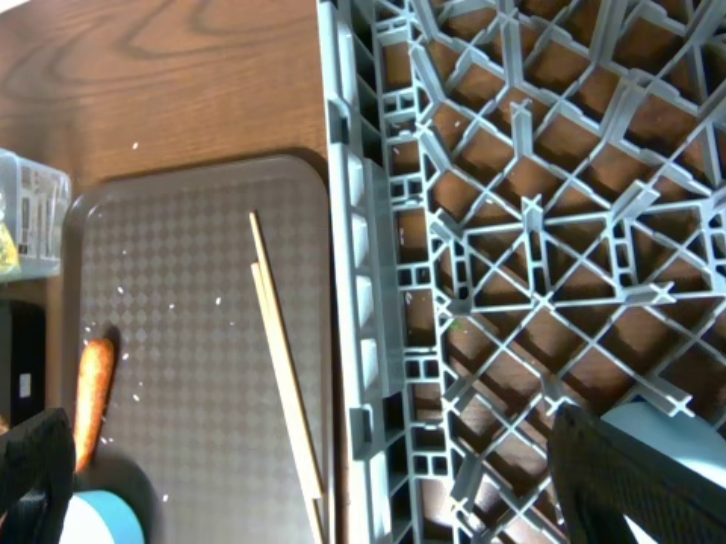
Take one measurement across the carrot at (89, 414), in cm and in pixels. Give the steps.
True size ≈ 13.7 cm
Opposite edges: (81, 471), (100, 339)
Size in the image = √((100 - 81)² + (471 - 339)²) = 133 px
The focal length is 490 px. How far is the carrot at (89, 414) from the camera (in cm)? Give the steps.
Depth = focal length · true size / size in the image = 490 · 13.7 / 133 = 50.5 cm
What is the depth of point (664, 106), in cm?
30.8
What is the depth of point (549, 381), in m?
0.319
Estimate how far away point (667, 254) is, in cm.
30.0
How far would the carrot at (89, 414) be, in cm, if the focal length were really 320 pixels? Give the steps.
Depth = focal length · true size / size in the image = 320 · 13.7 / 133 = 33.0 cm
